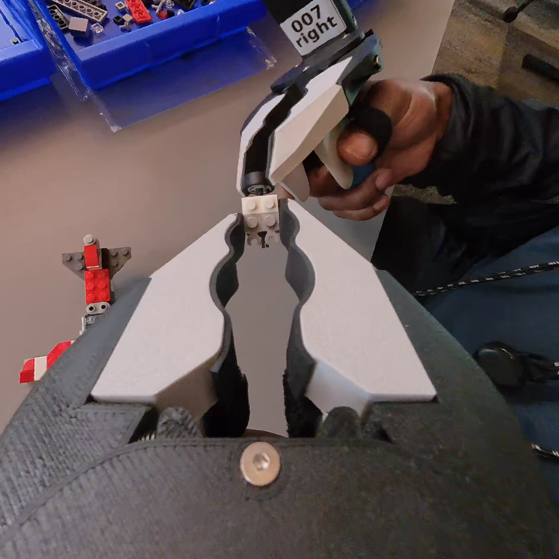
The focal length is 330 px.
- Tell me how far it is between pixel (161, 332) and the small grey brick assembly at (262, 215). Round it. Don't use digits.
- eight centimetres
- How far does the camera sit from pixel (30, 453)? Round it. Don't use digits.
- six centimetres
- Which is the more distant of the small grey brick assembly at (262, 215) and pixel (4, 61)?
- pixel (4, 61)
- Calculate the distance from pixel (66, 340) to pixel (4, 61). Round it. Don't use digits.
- twenty-two centimetres
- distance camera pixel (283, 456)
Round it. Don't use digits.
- six centimetres
